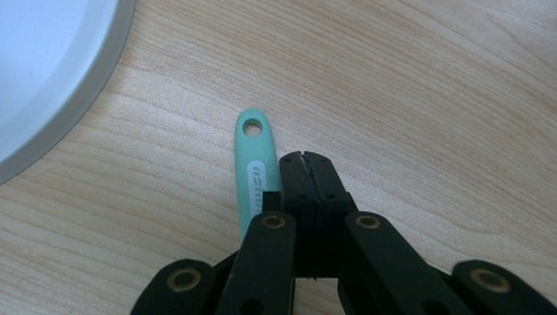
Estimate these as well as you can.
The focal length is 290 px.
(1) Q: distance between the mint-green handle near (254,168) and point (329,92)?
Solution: around 51 millimetres
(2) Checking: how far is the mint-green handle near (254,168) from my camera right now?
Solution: around 103 millimetres
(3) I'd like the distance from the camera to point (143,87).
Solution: around 124 millimetres
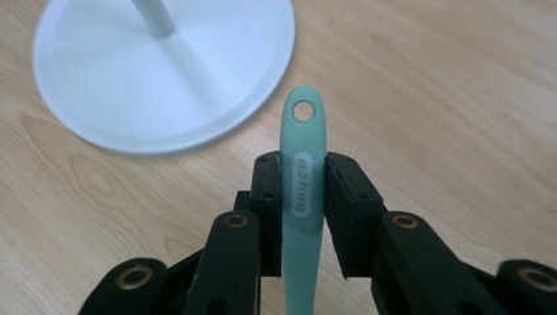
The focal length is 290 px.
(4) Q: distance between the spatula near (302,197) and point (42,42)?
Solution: around 257 millimetres
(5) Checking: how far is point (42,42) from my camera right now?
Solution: around 227 millimetres
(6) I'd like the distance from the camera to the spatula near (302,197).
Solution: around 99 millimetres
